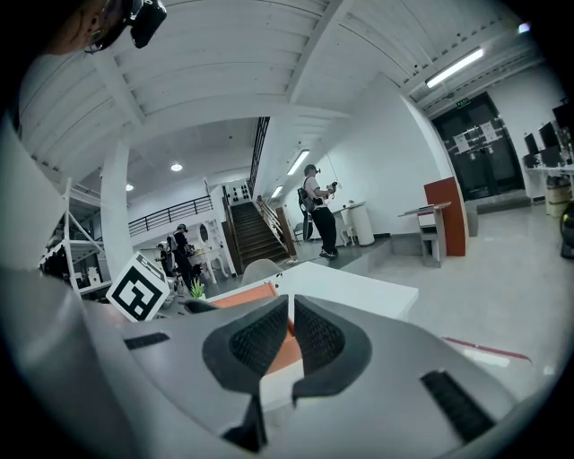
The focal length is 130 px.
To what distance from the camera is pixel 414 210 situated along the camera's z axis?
1450 mm

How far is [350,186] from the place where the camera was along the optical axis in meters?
2.71

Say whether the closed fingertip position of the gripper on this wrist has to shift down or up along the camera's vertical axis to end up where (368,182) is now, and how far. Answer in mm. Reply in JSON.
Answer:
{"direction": "up", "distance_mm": 955}

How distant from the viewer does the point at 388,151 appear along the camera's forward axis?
1.72m

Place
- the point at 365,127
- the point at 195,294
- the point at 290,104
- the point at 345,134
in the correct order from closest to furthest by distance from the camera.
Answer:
the point at 195,294 → the point at 290,104 → the point at 365,127 → the point at 345,134

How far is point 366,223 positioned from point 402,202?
707 mm

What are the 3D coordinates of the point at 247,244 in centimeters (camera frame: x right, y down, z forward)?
(-134.3, 44.8, 414.9)

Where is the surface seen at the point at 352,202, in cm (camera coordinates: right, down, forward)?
(137.0, -60.8, 275.8)

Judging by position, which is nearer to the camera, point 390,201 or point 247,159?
point 390,201

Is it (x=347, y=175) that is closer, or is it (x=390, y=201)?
(x=390, y=201)

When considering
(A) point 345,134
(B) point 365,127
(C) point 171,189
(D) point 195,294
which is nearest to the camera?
(D) point 195,294

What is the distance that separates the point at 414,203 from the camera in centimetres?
160.2

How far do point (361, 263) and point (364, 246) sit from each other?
510mm

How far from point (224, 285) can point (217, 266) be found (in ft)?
3.84

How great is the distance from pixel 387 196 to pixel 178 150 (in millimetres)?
8073

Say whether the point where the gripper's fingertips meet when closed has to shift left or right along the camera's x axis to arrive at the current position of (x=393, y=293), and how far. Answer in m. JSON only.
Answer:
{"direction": "right", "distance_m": 0.264}

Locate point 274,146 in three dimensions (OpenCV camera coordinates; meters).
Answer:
(-0.335, -1.889, 2.770)

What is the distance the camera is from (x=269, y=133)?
2.52 meters

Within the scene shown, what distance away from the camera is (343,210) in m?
2.70

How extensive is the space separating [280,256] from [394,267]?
262.0cm

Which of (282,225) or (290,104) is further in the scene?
(282,225)

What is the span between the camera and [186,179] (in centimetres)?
622.1

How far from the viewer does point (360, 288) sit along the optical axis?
35.7 cm

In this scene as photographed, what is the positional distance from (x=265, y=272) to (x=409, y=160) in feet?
8.01

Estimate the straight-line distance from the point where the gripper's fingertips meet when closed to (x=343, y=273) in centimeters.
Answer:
45.3

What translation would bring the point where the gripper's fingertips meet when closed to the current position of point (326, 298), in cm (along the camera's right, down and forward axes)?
(11.4, 15.1, 26.2)

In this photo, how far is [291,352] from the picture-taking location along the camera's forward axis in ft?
0.56
